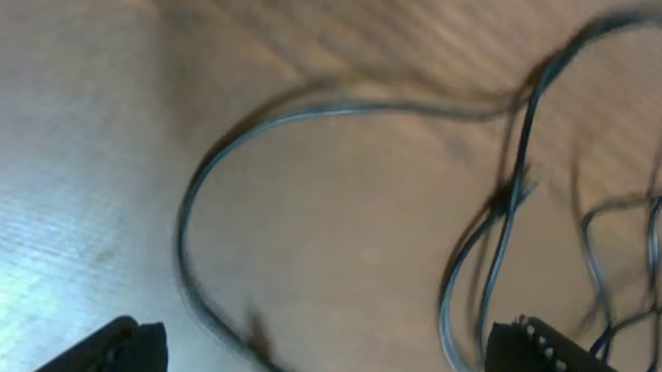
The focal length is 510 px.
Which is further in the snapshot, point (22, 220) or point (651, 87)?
point (651, 87)

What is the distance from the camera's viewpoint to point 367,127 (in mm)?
264

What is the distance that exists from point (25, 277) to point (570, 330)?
0.319 m

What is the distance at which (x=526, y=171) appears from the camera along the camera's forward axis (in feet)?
1.004

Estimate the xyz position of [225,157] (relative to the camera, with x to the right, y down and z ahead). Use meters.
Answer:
(-0.050, -0.014, 0.241)

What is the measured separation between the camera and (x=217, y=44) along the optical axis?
231 mm

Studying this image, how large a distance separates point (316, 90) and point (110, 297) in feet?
0.447

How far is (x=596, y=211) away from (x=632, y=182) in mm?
35

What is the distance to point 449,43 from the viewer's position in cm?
27.4

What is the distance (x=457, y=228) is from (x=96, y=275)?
7.48 inches

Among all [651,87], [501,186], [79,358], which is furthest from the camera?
[651,87]

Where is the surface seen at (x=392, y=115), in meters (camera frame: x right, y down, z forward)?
(0.033, -0.038, 0.269)

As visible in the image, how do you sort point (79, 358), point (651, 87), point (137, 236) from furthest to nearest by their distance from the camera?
1. point (651, 87)
2. point (137, 236)
3. point (79, 358)

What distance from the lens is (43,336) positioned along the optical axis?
8.84 inches

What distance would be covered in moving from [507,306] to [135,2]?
26.7 centimetres

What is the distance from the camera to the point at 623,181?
33.7 centimetres

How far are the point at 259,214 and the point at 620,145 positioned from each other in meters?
0.242

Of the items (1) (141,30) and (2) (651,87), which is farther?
(2) (651,87)

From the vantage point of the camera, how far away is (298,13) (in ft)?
0.794

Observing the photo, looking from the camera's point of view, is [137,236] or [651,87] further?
[651,87]

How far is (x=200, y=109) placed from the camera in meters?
0.233

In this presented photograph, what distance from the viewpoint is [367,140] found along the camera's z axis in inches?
10.46

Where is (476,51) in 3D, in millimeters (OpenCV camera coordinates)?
(81, -75, 281)
